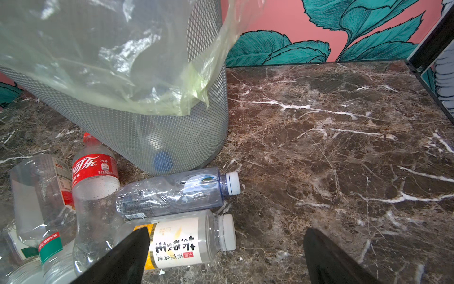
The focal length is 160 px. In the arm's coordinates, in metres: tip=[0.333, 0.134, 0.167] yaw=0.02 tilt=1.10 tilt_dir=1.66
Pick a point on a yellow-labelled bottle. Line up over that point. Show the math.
Yellow-labelled bottle: at (176, 243)
Spot straight below the gripper: (238, 257)
Error right in the picture: about -0.069 m
Error up in the picture: about 0.010 m
Picture right, in the arm's axes = (cos(yaw), sin(yaw)) = (cos(0.02), sin(0.02)) = (1.000, 0.020)
Picture up, in the arm's axes = (-sin(yaw), cos(yaw)) = (-0.020, 1.000)
Move = error right * picture right + error up * picture up = -0.069 * (1.000, 0.020) + 0.010 * (-0.020, 1.000) = (-0.069, 0.009) m
New position = tip + move = (0.333, 0.134) + (-0.069, 0.009) = (0.264, 0.143) m
Distance to move = sqrt((-0.069)^2 + 0.009^2) = 0.070 m
Lined up to begin with (within 0.02 m)? 0.070 >= 0.02, so no
